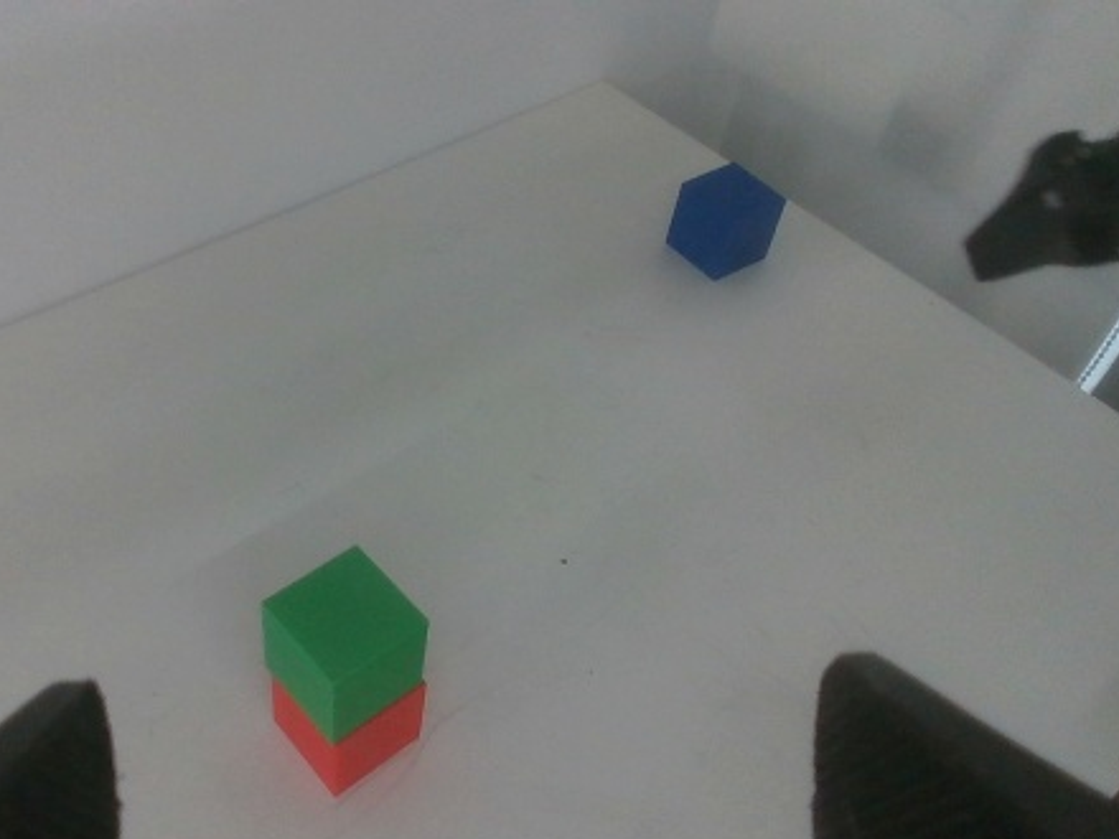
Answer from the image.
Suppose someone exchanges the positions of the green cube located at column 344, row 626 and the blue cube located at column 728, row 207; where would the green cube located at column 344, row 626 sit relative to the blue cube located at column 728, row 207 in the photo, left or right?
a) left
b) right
b

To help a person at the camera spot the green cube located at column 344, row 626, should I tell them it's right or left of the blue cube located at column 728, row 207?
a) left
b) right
a

